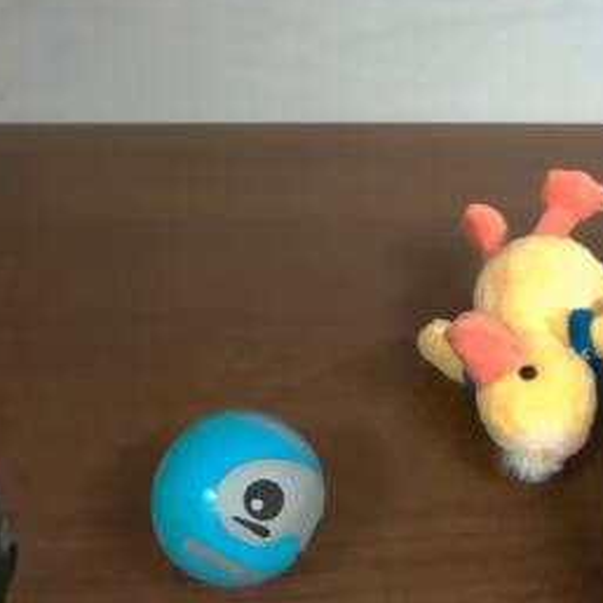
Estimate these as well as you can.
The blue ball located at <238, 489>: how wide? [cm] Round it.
5
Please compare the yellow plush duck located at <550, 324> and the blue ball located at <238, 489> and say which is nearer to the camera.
blue ball
